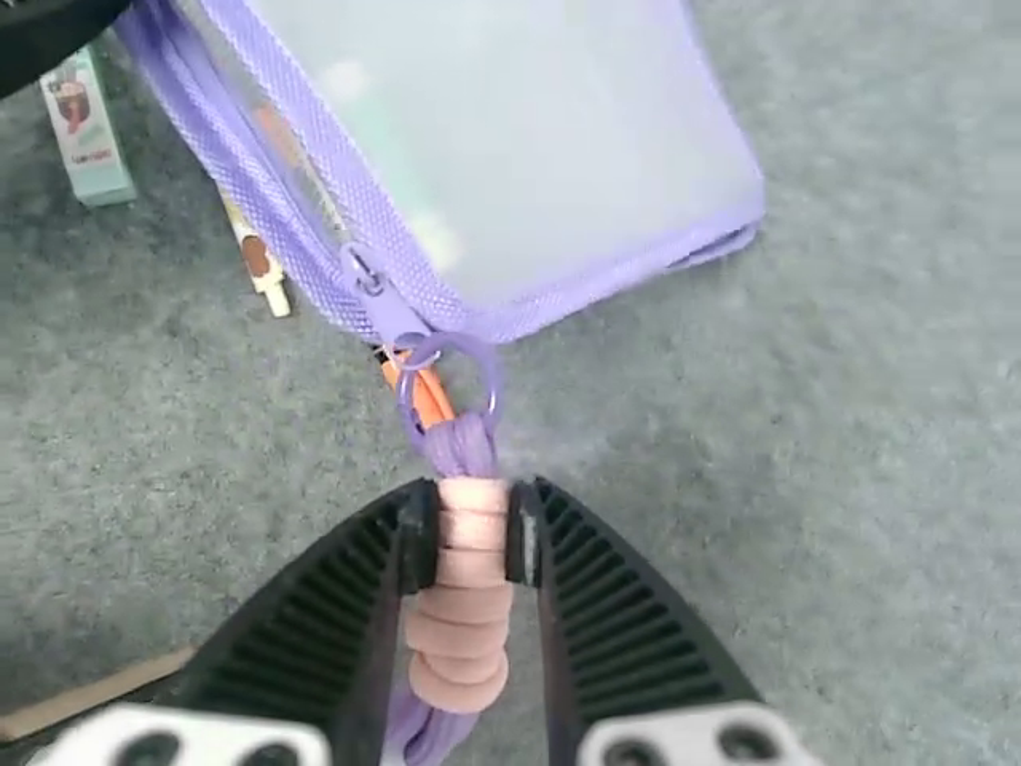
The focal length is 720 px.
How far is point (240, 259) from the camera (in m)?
0.258
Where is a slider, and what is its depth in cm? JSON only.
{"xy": [372, 292], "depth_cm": 18.4}
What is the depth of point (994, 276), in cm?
36.4
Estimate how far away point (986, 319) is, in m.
0.361
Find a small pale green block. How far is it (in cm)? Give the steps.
Position in the image: (86, 114)
Edges: (56, 141), (110, 123)
Apparent size = sqrt((110 - 56)**2 + (141 - 123)**2) = 57 px
Physical size ~ 1.7 cm
Depth = focal length * physical size / apparent size = 720 * 1.7 / 57 = 21.5 cm
